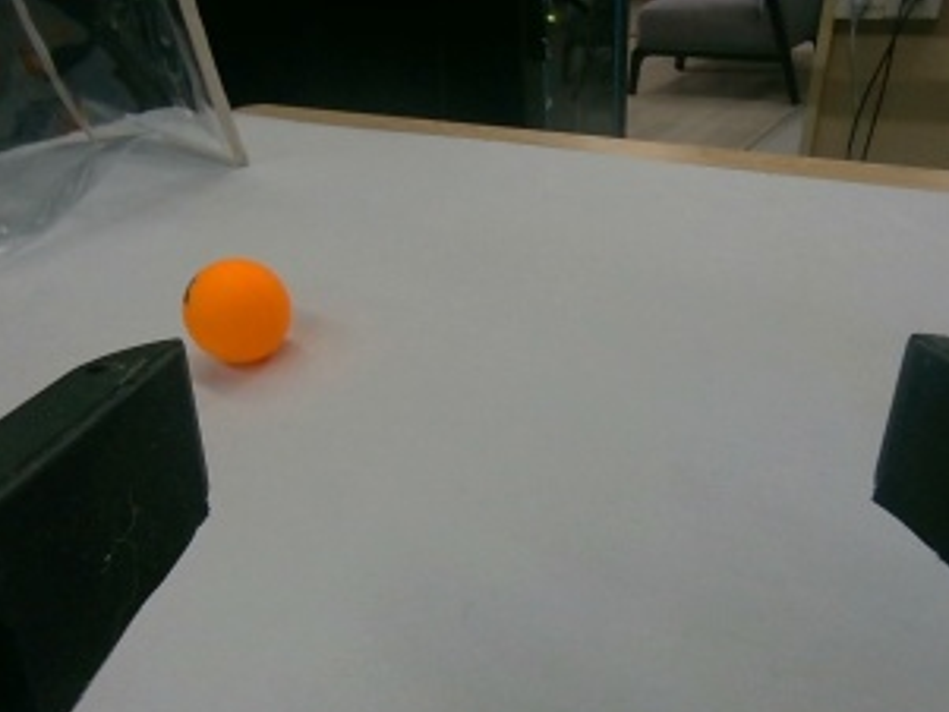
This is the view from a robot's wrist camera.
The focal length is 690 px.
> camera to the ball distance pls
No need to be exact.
approx. 25 centimetres
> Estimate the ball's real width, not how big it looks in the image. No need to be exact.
approx. 4 centimetres
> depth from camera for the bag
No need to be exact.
approx. 38 centimetres
